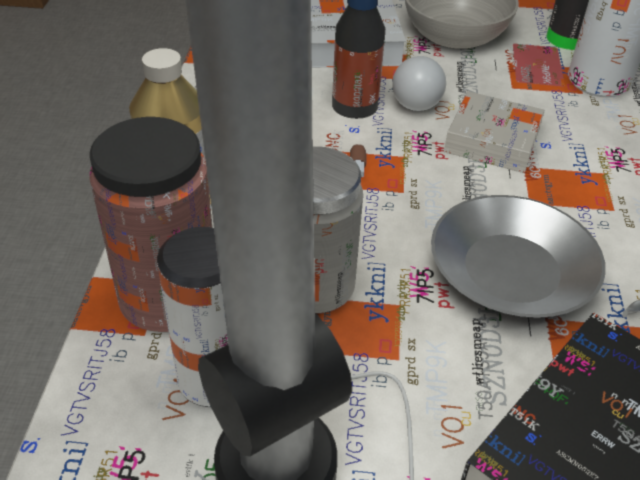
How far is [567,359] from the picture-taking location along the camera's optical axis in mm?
556

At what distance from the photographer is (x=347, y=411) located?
551 mm

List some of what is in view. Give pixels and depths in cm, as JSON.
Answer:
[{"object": "bowl", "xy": [461, 15], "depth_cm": 96.4}, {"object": "card", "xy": [537, 65], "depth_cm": 89.7}]

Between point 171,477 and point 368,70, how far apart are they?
445 mm

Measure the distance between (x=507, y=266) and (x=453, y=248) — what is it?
0.158 ft

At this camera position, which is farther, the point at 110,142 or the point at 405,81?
the point at 405,81

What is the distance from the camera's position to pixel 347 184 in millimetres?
542

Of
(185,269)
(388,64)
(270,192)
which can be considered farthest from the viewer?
(388,64)

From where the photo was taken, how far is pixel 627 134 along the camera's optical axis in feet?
2.641

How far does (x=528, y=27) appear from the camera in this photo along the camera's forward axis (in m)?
0.963

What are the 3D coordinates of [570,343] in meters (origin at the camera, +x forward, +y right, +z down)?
(0.567, 0.185, 0.077)

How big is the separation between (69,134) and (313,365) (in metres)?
1.589

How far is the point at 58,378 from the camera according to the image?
563mm

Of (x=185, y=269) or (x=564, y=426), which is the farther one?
(x=564, y=426)

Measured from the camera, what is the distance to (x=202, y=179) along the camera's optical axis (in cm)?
52.3

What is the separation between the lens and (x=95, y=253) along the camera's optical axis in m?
1.563

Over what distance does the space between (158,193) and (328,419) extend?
0.652 ft

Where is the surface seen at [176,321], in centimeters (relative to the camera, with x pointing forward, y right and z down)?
(48.7, -9.1, 5.2)
